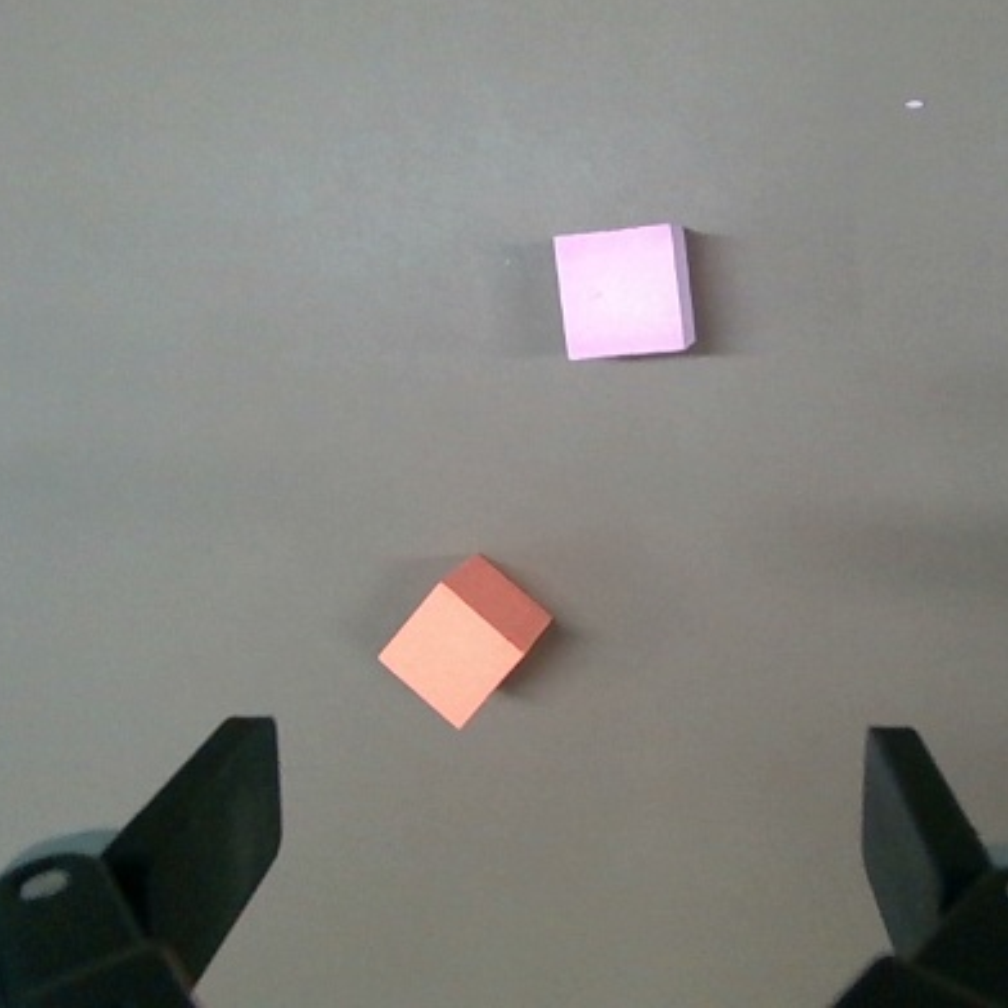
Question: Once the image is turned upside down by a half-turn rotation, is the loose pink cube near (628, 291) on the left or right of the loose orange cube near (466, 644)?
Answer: left

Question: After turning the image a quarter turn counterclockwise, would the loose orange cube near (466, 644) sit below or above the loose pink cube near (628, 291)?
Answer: below

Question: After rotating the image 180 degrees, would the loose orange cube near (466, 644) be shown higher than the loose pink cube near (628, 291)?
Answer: yes

